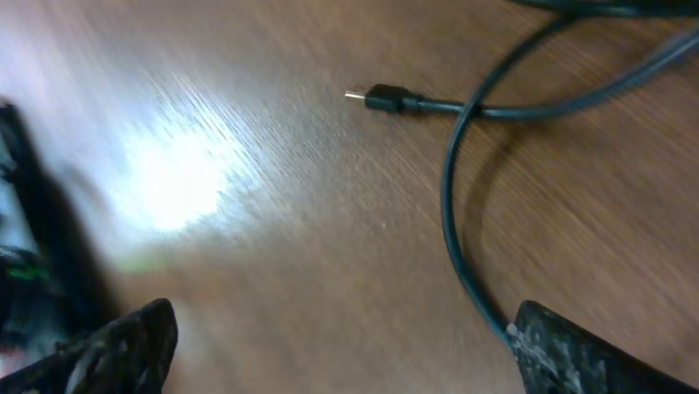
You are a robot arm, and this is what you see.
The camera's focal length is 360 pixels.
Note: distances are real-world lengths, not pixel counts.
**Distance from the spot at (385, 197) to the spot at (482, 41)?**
8.9 cm or so.

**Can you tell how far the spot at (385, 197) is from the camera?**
Approximately 18.2 cm.

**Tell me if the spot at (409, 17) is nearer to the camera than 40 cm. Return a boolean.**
True

